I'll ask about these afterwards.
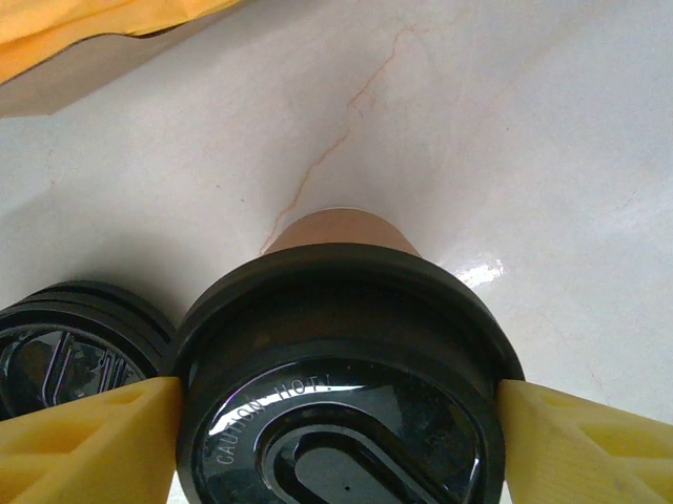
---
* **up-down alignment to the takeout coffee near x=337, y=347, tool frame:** 2.5 cm up.
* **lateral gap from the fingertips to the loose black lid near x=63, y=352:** 11.2 cm to the left.
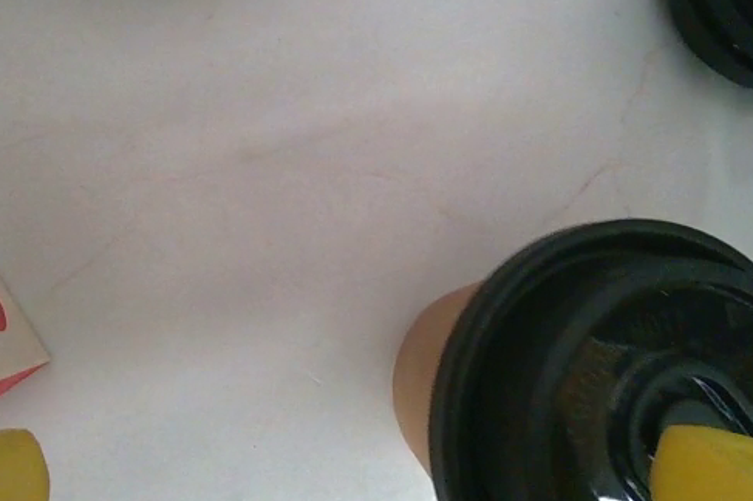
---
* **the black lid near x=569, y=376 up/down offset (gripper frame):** 0.3 cm up.
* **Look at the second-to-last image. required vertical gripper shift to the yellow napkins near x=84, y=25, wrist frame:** 7.7 cm up.
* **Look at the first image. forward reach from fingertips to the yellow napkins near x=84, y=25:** 5.4 cm.
